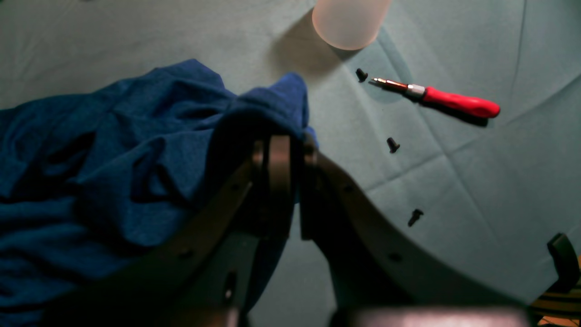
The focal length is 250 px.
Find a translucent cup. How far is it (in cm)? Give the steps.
Location: (347, 19)
Edges: (313, 25), (381, 25)
Apparent span = 381 - 313 = 68 px
Physical span ~ 7.5 cm
Depth = focal length * physical span / apparent span = 250 * 7.5 / 68 = 27.6 cm
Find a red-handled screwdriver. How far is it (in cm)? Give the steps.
Location: (477, 107)
Edges: (373, 81), (499, 112)
Apparent span = sqrt((499 - 373)**2 + (112 - 81)**2) = 130 px
Physical span ~ 14.5 cm
Depth = focal length * physical span / apparent span = 250 * 14.5 / 130 = 27.9 cm
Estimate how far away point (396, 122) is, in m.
0.275
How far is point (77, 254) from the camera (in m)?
0.195
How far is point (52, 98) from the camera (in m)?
0.226
